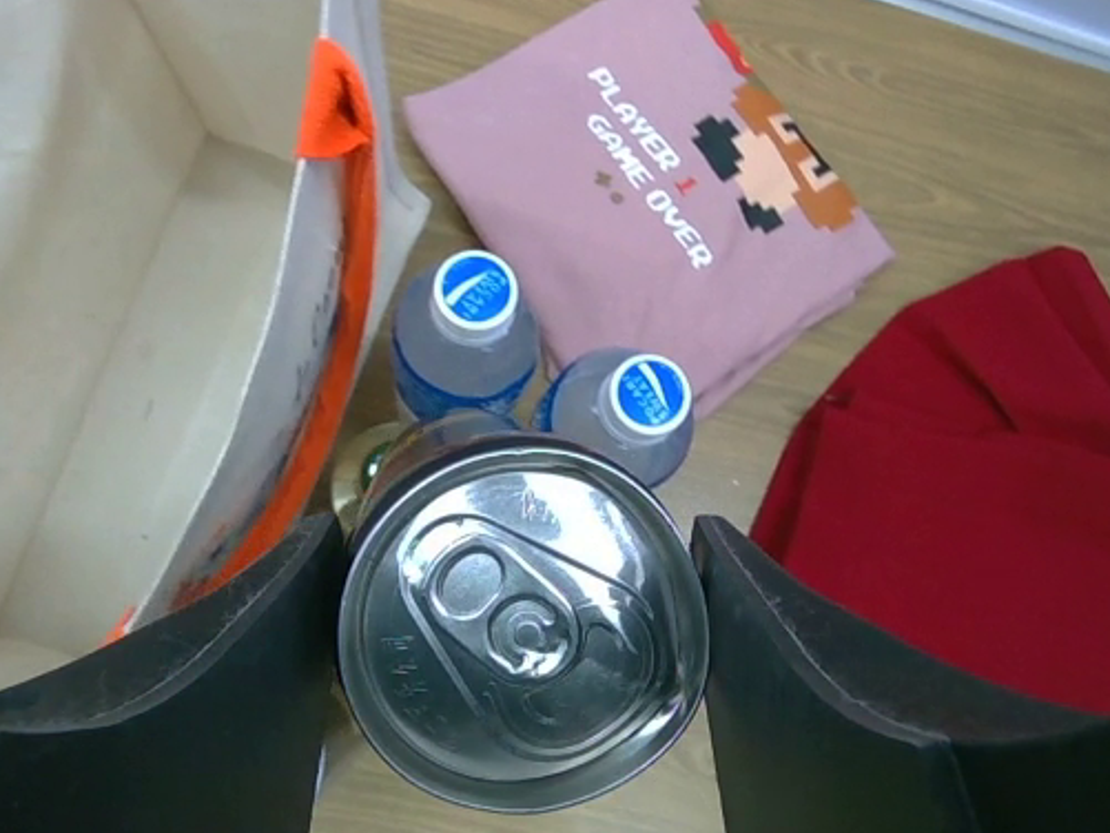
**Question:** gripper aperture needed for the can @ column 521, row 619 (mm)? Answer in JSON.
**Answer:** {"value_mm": 53}

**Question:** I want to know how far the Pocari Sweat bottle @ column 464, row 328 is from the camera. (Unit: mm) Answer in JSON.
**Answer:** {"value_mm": 306}

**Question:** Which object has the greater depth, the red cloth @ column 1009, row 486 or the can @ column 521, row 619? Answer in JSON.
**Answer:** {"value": "red cloth"}

